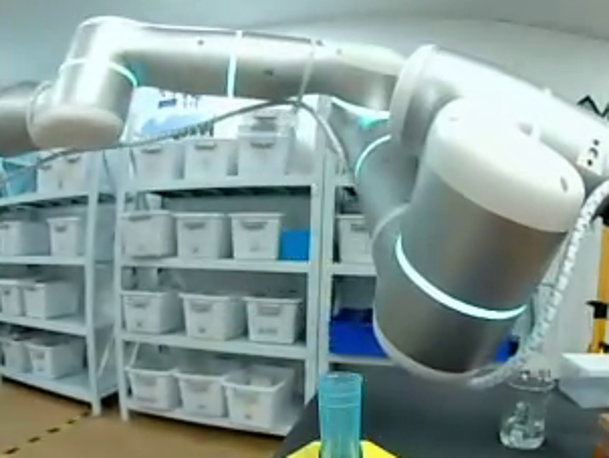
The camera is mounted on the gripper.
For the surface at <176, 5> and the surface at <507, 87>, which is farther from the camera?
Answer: The surface at <176, 5>.
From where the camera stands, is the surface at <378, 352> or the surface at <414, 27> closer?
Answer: The surface at <378, 352>.
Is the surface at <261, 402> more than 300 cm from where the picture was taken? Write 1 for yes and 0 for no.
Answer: 0
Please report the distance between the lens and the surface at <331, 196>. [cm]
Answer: 201 cm.
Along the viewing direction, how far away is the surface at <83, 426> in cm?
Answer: 200 cm.
